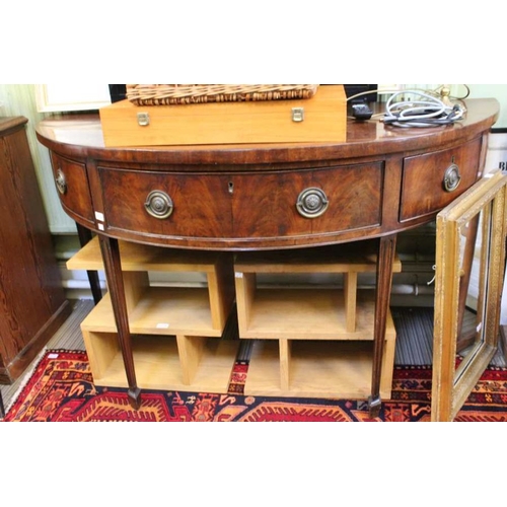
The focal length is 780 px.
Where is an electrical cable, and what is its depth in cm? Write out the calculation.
Position in the image: (419, 107)
Endpoints: (347, 100), (465, 109)
Span in the image = sqrt((465 - 347)^2 + (109 - 100)^2) = 118 px
Actual span ≈ 35.1 cm
Depth = focal length * actual span / span in the image = 780 * 35.1 / 118 = 232.0 cm
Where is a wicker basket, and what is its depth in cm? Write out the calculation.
Position in the image: (214, 92)
Endpoints: (127, 94), (315, 90)
Span in the image = sqrt((315 - 127)^2 + (94 - 90)^2) = 188 px
Actual span ≈ 49.9 cm
Depth = focal length * actual span / span in the image = 780 * 49.9 / 188 = 207.0 cm
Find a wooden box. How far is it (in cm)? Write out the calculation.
Position in the image: (229, 121)
Endpoints: (103, 127), (345, 117)
Span in the image = sqrt((345 - 103)^2 + (127 - 117)^2) = 242 px
Actual span ≈ 64.9 cm
Depth = focal length * actual span / span in the image = 780 * 64.9 / 242 = 209.2 cm
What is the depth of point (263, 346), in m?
3.013
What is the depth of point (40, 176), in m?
3.209
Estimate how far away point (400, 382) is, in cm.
278.9
